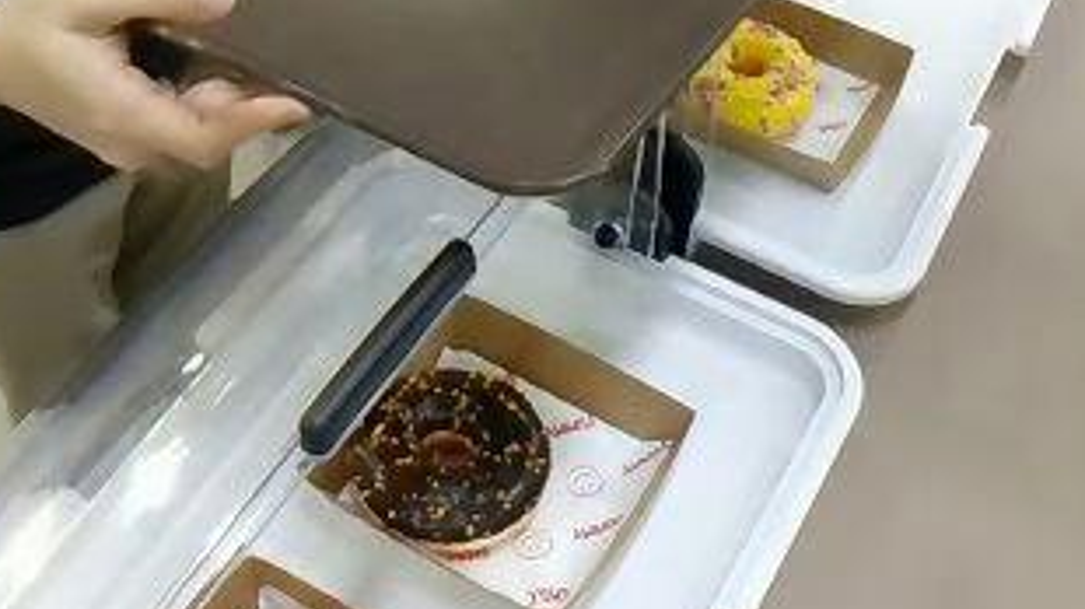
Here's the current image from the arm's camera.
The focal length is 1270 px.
Q: Distance of the chocolate donut @ (449, 460) from the lens? (Unit: inches) Reply in plain English.
A: The chocolate donut @ (449, 460) sits about 22.7 in away.
Q: What's the range from the camera to the yellow sprinkled donut @ (761, 82)? (Unit: inches) Reply in plain English.
A: The yellow sprinkled donut @ (761, 82) sits about 29.6 in away.
Q: Estimate the chocolate donut @ (449, 460)'s real width, not how big it looks in the image. (Unit: inches) Reply in plain English.
A: About 3.5 in, judging by the image.
